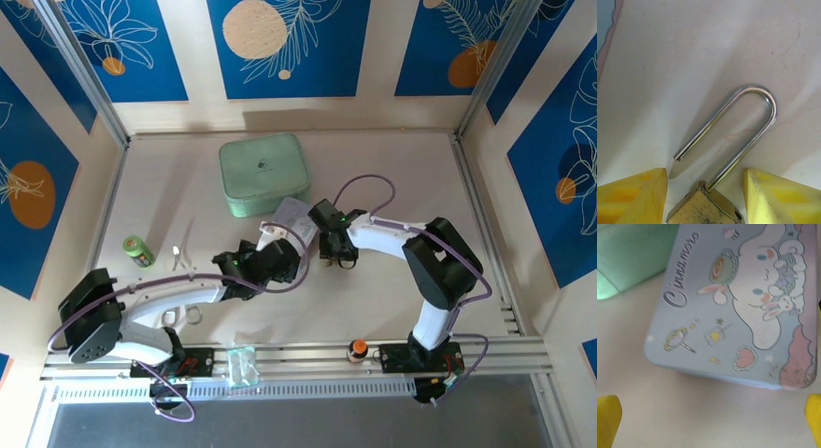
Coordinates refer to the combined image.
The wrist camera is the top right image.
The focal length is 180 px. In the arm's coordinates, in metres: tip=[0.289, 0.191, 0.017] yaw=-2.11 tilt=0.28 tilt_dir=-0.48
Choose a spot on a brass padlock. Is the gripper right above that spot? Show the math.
Brass padlock: at (701, 210)
Going straight down, the gripper lands at: (705, 177)
Offset right in the image ~ -0.001 m
Offset up in the image ~ -0.011 m
Image right, in the arm's axes = (cos(yaw), sin(yaw)) = (cos(-2.11), sin(-2.11)) = (-0.513, -0.858)
Image up, in the arm's axes = (-sin(yaw), cos(yaw)) = (0.858, -0.513)
Move = offset right * image right + offset up * image up = -0.001 * (-0.513, -0.858) + (-0.011) * (0.858, -0.513) = (-0.009, 0.007) m
Goal = tip + move = (0.289, 0.191) + (-0.009, 0.007) = (0.280, 0.198) m
Distance to move = sqrt((-0.009)**2 + 0.007**2) = 0.011 m
Lined up (within 0.02 m)? 0.011 < 0.02, so yes
